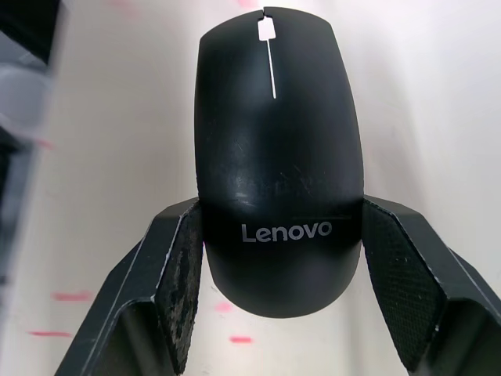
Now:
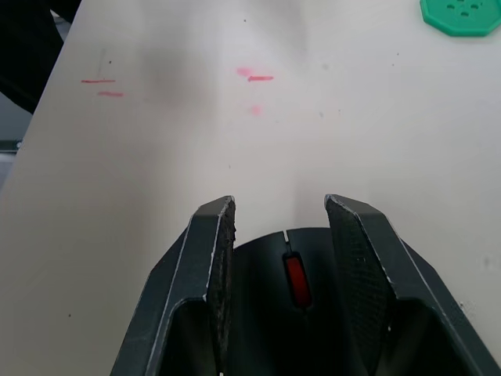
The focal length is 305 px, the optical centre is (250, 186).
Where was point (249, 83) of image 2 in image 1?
out of view
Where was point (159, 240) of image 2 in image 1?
[171, 107]
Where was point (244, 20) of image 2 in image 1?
out of view
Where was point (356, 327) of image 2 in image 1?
on the gripper
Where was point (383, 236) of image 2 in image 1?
on the gripper
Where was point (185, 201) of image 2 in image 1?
[188, 80]
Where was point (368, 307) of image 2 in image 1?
on the gripper
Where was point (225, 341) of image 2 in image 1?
on the gripper
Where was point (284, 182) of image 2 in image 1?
hidden
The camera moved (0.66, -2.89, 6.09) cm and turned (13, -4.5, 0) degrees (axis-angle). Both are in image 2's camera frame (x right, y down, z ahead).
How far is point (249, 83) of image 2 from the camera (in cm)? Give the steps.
Same point in image 1: out of view, so can't triangulate
Depth by eye ≈ 16.8 cm
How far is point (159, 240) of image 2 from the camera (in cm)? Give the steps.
Same point in image 1: (171, 107)
Lens distortion: small
Without the rotation = (171, 107) rotated by (-13, 4.5, 0) degrees = (198, 179)
Disparity in y = 179 - 240 = -61 px
Pixels from centre = 179 - 186 = -7 px
Depth = (focal length × move down - pixels from centre × move ahead) / disparity = (305 × (-2.89) - (-7) × 6.09) / (-61) = (-881.45 - (-42.63)) / (-61) = -838.82 / (-61) = 13.8 cm
